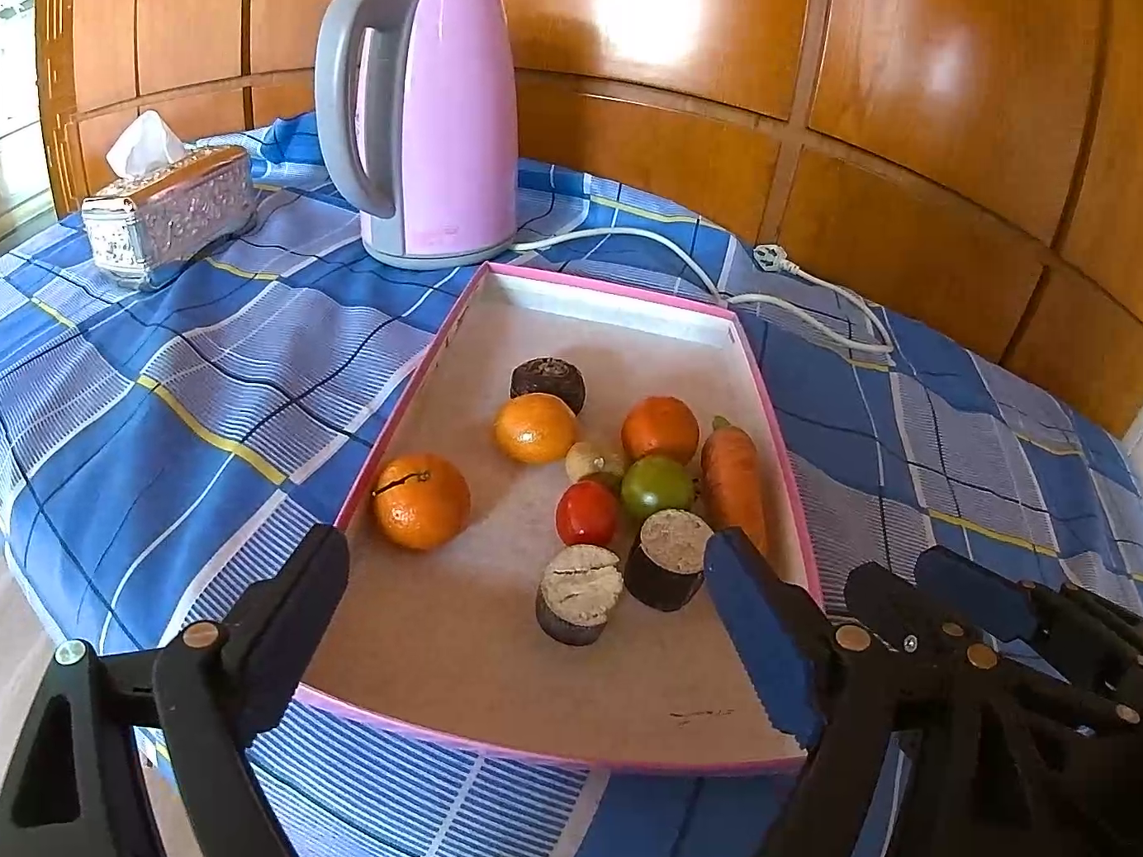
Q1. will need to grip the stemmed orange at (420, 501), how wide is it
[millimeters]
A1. about 40 millimeters

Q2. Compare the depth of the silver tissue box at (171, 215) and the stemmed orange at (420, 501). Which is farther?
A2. the silver tissue box

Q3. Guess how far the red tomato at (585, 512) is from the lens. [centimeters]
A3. about 20.3 centimeters

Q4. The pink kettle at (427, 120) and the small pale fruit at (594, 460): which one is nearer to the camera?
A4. the small pale fruit

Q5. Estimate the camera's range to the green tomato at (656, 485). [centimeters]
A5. about 21.1 centimeters

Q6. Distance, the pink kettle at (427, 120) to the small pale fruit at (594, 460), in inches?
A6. about 10.9 inches

